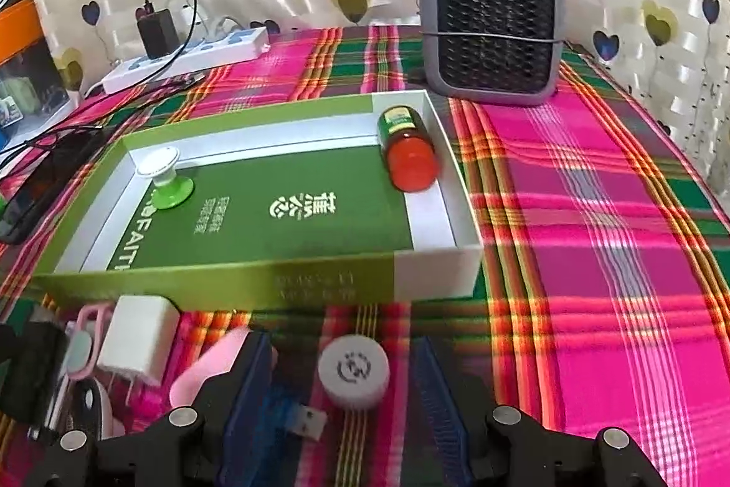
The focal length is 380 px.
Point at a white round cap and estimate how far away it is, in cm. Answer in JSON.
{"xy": [354, 371], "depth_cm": 13.8}
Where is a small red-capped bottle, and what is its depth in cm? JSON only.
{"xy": [409, 141], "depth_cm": 21.1}
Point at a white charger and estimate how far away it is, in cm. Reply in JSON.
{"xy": [138, 337], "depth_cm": 15.7}
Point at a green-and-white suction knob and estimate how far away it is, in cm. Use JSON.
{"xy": [165, 179], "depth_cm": 23.5}
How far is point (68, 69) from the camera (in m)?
0.45
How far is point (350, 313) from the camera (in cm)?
17.6
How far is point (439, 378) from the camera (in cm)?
9.2
